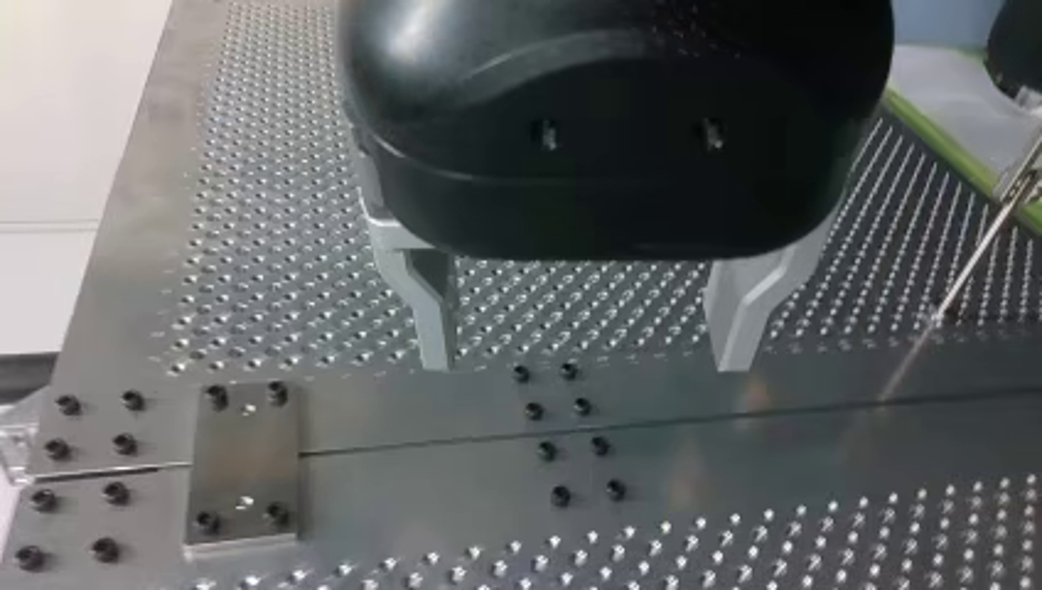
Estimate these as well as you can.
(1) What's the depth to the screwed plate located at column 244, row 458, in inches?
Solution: 15 in
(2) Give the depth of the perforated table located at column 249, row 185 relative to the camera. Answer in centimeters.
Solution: 57 cm
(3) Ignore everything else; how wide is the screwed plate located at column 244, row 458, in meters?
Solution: 0.05 m
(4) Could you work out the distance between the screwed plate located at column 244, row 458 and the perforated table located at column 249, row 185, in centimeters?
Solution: 27 cm
